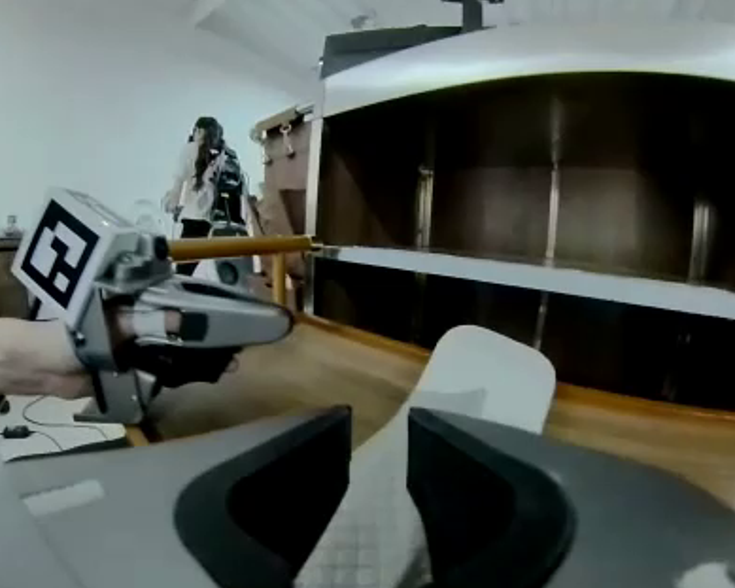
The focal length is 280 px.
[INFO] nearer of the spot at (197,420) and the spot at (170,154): The spot at (197,420)
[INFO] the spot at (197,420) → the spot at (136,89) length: 119 inches
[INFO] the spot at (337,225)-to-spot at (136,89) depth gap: 46 inches
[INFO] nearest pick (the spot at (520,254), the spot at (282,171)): The spot at (282,171)
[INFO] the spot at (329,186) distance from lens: 21 inches
